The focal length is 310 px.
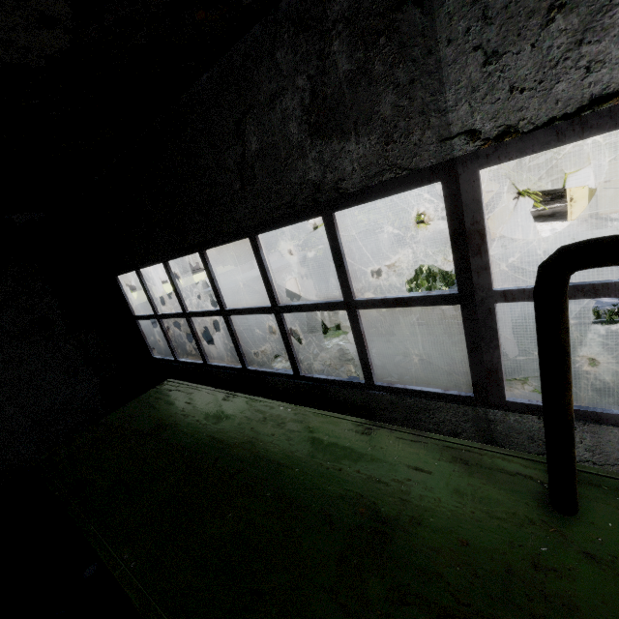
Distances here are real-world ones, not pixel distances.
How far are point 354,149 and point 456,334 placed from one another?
8713 millimetres

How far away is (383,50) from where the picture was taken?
2570 millimetres

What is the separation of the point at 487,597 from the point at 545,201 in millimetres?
37015

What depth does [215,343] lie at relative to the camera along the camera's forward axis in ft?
50.2

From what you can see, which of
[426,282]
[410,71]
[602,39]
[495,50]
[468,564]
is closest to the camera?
[468,564]

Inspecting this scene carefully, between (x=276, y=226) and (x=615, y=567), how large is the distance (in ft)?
12.9

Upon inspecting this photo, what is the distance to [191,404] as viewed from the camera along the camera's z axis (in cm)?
437

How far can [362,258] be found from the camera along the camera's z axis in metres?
19.3

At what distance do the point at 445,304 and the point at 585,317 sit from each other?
29.2 feet

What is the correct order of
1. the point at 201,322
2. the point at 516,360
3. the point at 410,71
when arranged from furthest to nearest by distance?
the point at 201,322
the point at 516,360
the point at 410,71

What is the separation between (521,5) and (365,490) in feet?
11.4

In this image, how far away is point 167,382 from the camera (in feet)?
17.7

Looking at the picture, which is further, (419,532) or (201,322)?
(201,322)

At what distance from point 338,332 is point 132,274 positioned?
266 feet

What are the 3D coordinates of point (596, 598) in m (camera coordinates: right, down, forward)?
(1.32, 1.33, 1.42)

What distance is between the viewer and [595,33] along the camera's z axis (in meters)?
1.90

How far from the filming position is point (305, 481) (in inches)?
99.5

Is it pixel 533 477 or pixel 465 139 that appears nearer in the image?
pixel 533 477

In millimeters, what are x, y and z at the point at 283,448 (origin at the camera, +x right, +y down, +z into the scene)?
(-246, 1333, 2973)

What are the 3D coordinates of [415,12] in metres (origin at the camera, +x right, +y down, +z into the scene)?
(0.81, -2.27, 2.36)

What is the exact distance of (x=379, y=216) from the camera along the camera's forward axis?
25.8 feet

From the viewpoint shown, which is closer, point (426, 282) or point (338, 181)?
point (338, 181)

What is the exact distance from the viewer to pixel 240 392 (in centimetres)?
616
